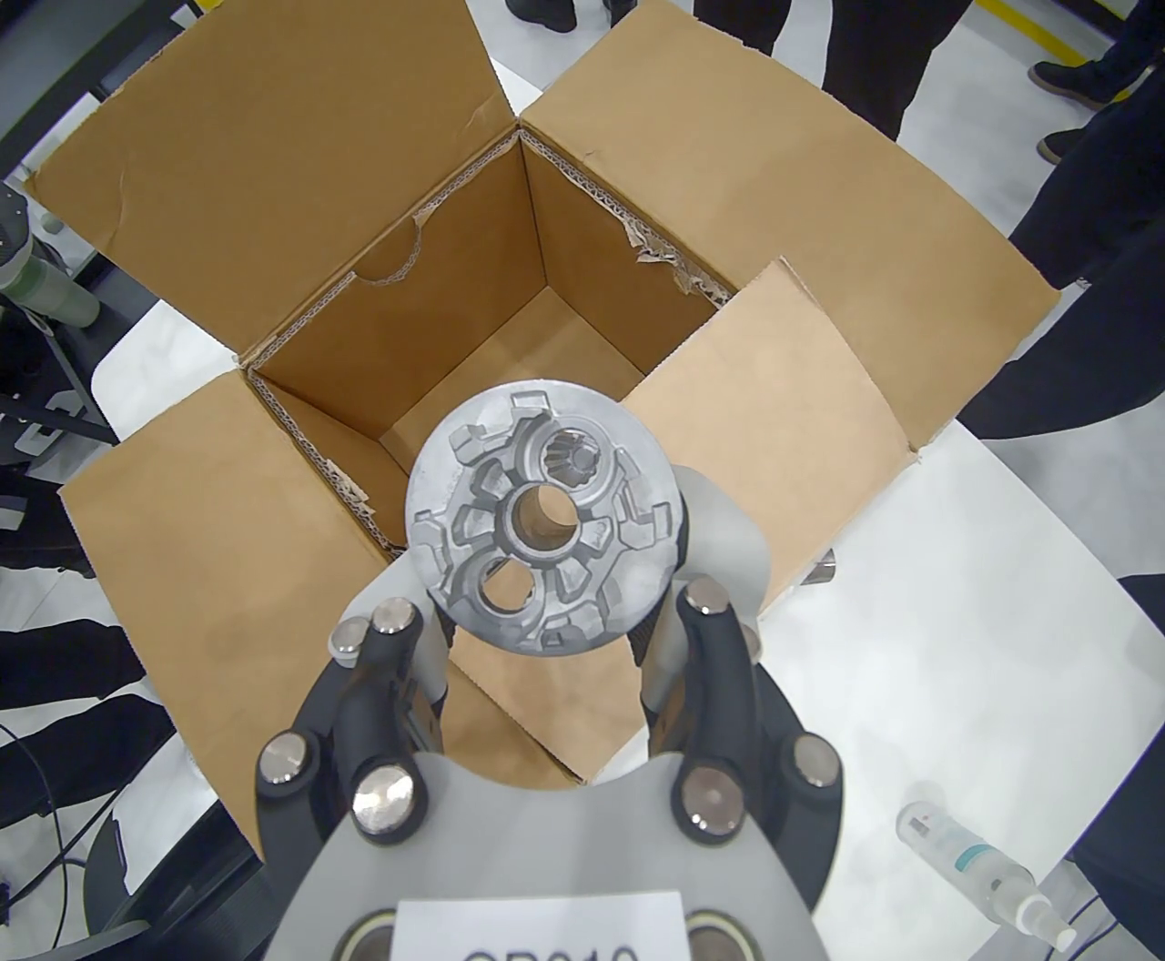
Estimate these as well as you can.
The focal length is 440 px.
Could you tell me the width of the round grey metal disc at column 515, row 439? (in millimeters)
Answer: 57 mm
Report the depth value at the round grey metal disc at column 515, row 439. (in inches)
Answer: 3.5 in
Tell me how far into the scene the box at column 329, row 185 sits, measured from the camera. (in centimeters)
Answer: 23.1 cm
